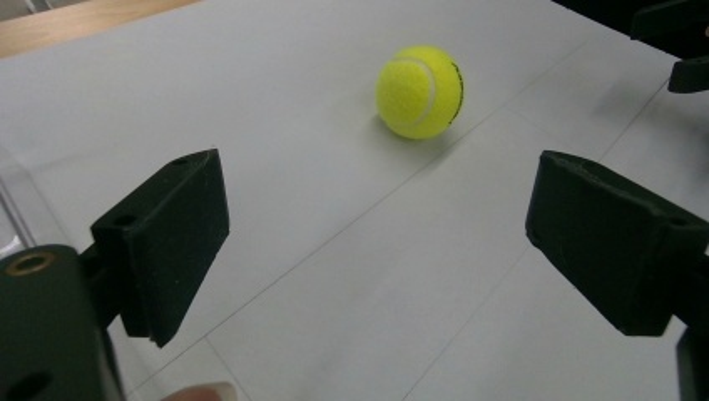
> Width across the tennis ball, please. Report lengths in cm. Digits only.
5.9
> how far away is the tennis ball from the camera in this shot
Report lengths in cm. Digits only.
24.2
